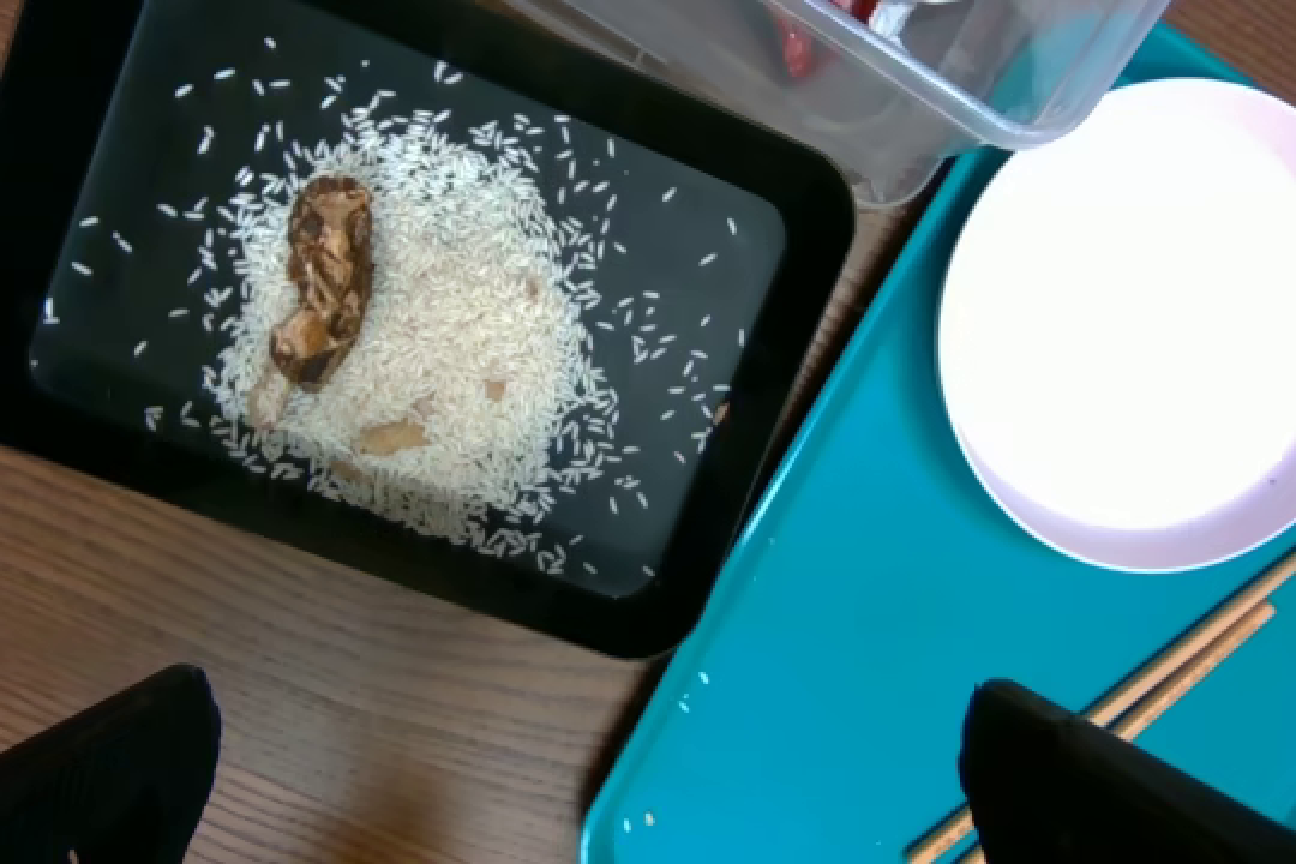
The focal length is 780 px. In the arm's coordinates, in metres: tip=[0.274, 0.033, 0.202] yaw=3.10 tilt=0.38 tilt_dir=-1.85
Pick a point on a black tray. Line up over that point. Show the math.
Black tray: at (92, 133)
Where the gripper would land: (538, 475)
Error right in the image ≈ -0.157 m
Error up in the image ≈ 0.123 m
Image right, in the arm's axes = (cos(yaw), sin(yaw)) = (cos(3.10), sin(3.10)) = (-0.999, 0.042)
Image up, in the arm's axes = (-sin(yaw), cos(yaw)) = (-0.042, -0.999)
Move = error right × image right + error up × image up = -0.157 × (-0.999, 0.042) + 0.123 × (-0.042, -0.999) = (0.152, -0.129) m
Goal = tip + move = (0.274, 0.033) + (0.152, -0.129) = (0.426, -0.096) m
Length of the move = √(0.152² + (-0.129)²) = 0.199 m
Lined up to begin with (within 0.02 m)? 0.199 ≥ 0.02, so no
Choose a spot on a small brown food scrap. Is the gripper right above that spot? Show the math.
Small brown food scrap: at (390, 440)
Where the gripper would land: (538, 475)
Error right in the image ≈ -0.056 m
Error up in the image ≈ 0.014 m
Image right, in the arm's axes = (cos(yaw), sin(yaw)) = (cos(3.10), sin(3.10)) = (-0.999, 0.042)
Image up, in the arm's axes = (-sin(yaw), cos(yaw)) = (-0.042, -0.999)
Move = error right × image right + error up × image up = -0.056 × (-0.999, 0.042) + 0.014 × (-0.042, -0.999) = (0.055, -0.016) m
Goal = tip + move = (0.274, 0.033) + (0.055, -0.016) = (0.329, 0.017) m
Length of the move = √(0.055² + (-0.016)²) = 0.057 m
Lined up (within 0.02 m)? 0.057 ≥ 0.02, so no
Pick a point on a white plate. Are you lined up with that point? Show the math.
White plate: at (1148, 327)
Where the gripper would land: (538, 475)
Error right in the image ≈ 0.243 m
Error up in the image ≈ 0.060 m
Image right, in the arm's axes = (cos(yaw), sin(yaw)) = (cos(3.10), sin(3.10)) = (-0.999, 0.042)
Image up, in the arm's axes = (-sin(yaw), cos(yaw)) = (-0.042, -0.999)
Move = error right × image right + error up × image up = 0.243 × (-0.999, 0.042) + 0.060 × (-0.042, -0.999) = (-0.245, -0.050) m
Goal = tip + move = (0.274, 0.033) + (-0.245, -0.050) = (0.029, -0.017) m
Length of the move = √((-0.245)² + (-0.050)²) = 0.250 m
Lined up (within 0.02 m)? 0.250 ≥ 0.02, so no
